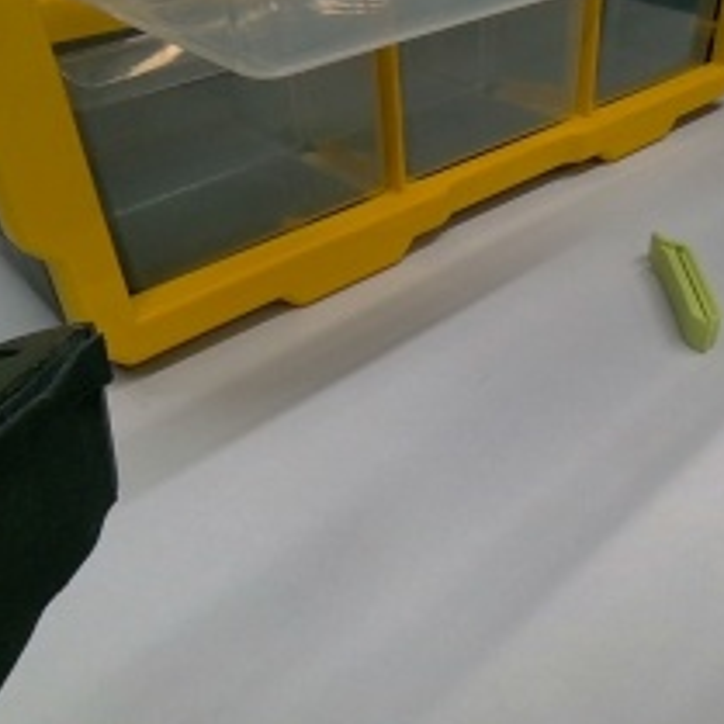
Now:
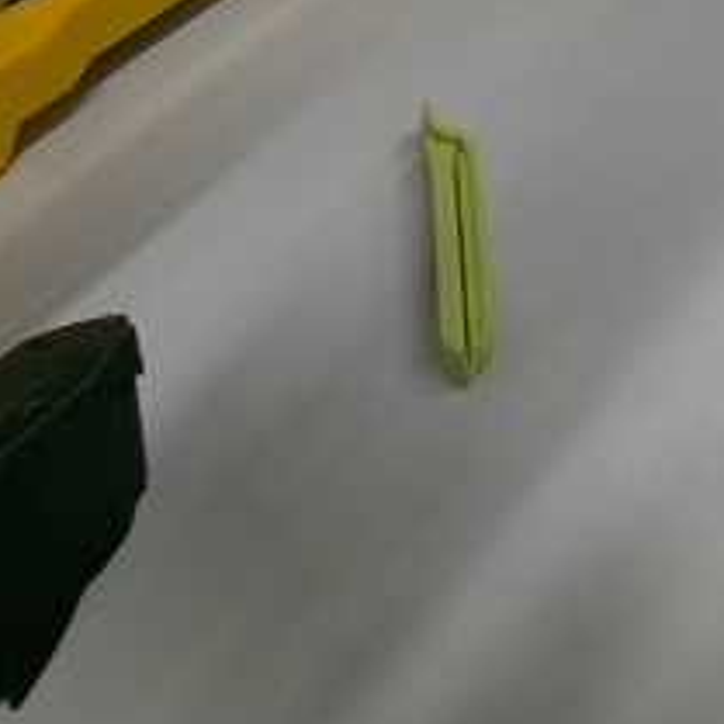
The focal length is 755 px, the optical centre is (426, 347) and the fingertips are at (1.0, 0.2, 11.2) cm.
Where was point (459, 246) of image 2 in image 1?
[690, 284]
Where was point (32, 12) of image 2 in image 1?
[434, 181]
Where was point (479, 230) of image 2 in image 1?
[701, 278]
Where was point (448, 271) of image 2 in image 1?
[687, 292]
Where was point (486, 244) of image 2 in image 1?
[707, 282]
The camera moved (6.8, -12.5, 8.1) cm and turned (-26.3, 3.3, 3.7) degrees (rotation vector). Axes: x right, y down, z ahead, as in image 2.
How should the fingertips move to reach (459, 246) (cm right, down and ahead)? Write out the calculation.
Same point in image 1: (690, 284)
Lens distortion: small
With the camera's turn undone = (690, 284) rotated by (26.3, -3.3, -3.7) degrees = (663, -122)
Parallax in y = -122 - 246 = -368 px
Pixels from centre = -122 - 347 = -469 px
Depth = (focal length * move down - pixels from centre * move ahead) / parallax = (755 * (-12.5) - (-469) * 8.1) / (-368) = (-9437.5 - (-3798.9)) / (-368) = -5638.6 / (-368) = 15.3 cm
Right of the camera = (x - centre x) * depth / focal length = (459 - 426) * 15.3 / 755 = 0.7 cm
Down from the camera = (y - centre y) * depth / focal length = (246 - 347) * 15.3 / 755 = -2.0 cm
Offset = (right, down, depth) - fingertips = (0.7, -2.0, 15.3) - (1.0, 0.2, 11.2) = (-0.3, -2.2, 4.1) cm
If I closed now, would that point be between the fingertips? no
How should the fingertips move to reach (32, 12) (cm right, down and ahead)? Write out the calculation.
Same point in image 1: (434, 181)
Lens distortion: small
With the camera's turn undone = (434, 181) rotated by (26.3, -3.3, -3.7) degrees = (359, -257)
Parallax in x = 359 - 32 = 327 px
Pixels from centre = 359 - 426 = -67 px
Depth = (focal length * move right - pixels from centre * move ahead) / parallax = (755 * 6.8 - (-67) * 8.1) / 327 = (5134 - (-542.7)) / 327 = 5676.7 / 327 = 17.4 cm
Right of the camera = (x - centre x) * depth / focal length = (32 - 426) * 17.4 / 755 = -9.1 cm
Down from the camera = (y - centre y) * depth / focal length = (12 - 347) * 17.4 / 755 = -7.7 cm
Offset = (right, down, depth) - fingertips = (-9.1, -7.7, 17.4) - (1.0, 0.2, 11.2) = (-10.1, -7.9, 6.2) cm
If I closed now, would that point be between the fingertips? no
